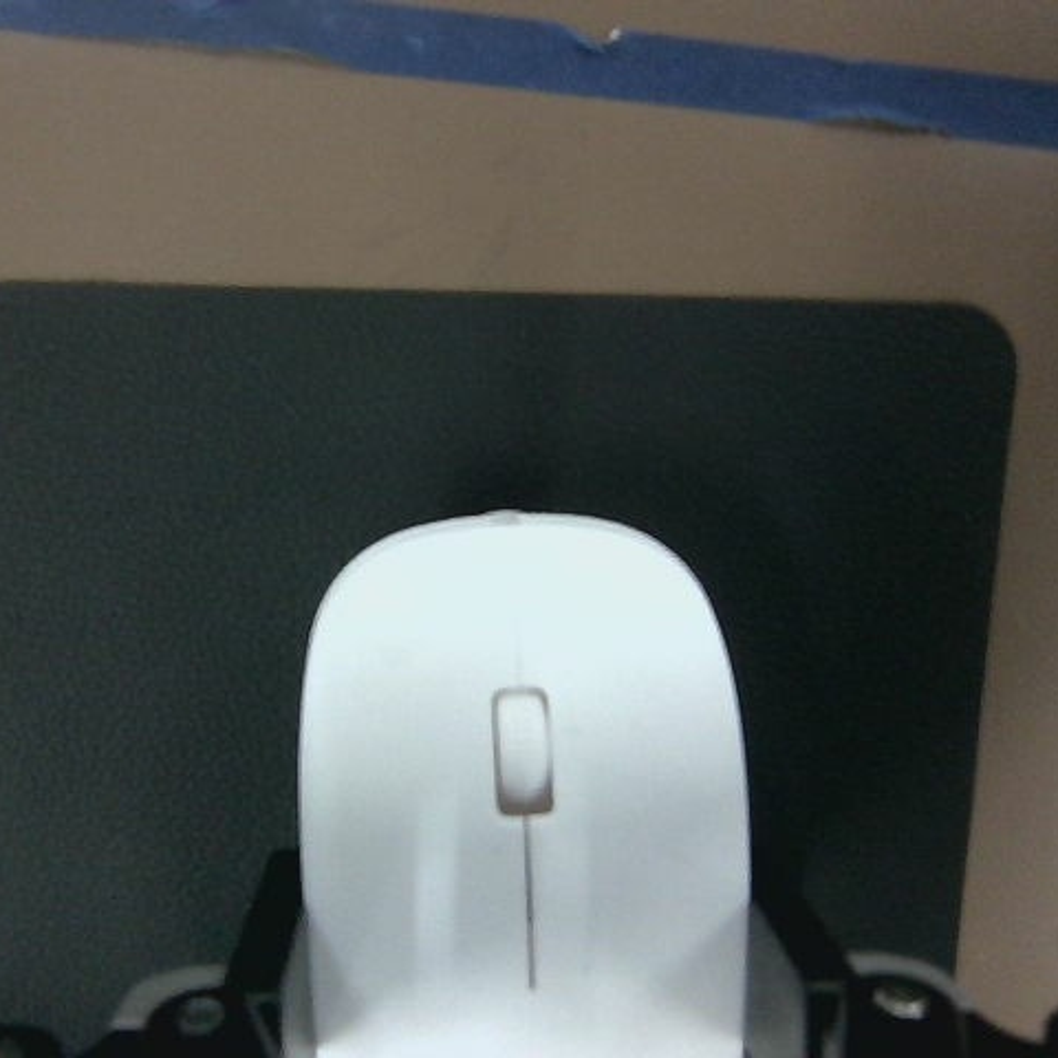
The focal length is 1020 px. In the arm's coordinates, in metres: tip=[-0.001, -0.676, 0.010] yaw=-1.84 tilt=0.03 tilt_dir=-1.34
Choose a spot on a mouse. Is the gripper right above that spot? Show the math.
Mouse: at (527, 814)
Where the gripper would land: (518, 905)
Gap right in the picture ≈ -0.001 m
Gap up in the picture ≈ 0.023 m
Picture right, in the arm's axes = (cos(yaw), sin(yaw)) = (cos(-1.84), sin(-1.84)) = (-0.266, -0.964)
Picture up, in the arm's axes = (-sin(yaw), cos(yaw)) = (0.964, -0.266)
Move = gap right × picture right + gap up × picture up = -0.001 × (-0.266, -0.964) + 0.023 × (0.964, -0.266) = (0.022, -0.005) m
Goal = tip + move = (-0.001, -0.676) + (0.022, -0.005) = (0.021, -0.681) m
Length of the move = √(0.022² + (-0.005)²) = 0.023 m
Lined up (within 0.02 m)? 0.023 ≥ 0.02, so no
